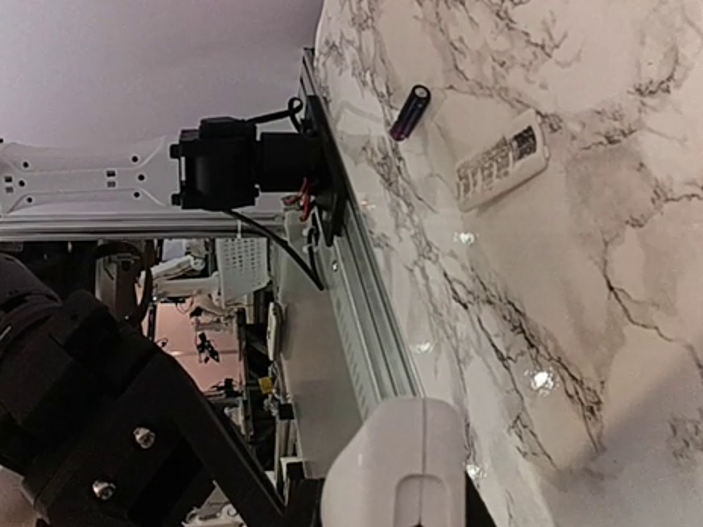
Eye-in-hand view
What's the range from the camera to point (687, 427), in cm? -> Approximately 11.2 cm.
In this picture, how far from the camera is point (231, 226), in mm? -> It's roughly 801 mm from the lens.
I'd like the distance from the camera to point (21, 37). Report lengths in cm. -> The depth is 54.9 cm.
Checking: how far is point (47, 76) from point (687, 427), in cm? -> About 75.9 cm, straight-line.
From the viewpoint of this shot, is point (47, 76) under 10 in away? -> no
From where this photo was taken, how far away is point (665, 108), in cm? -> I'd say 11.6 cm.
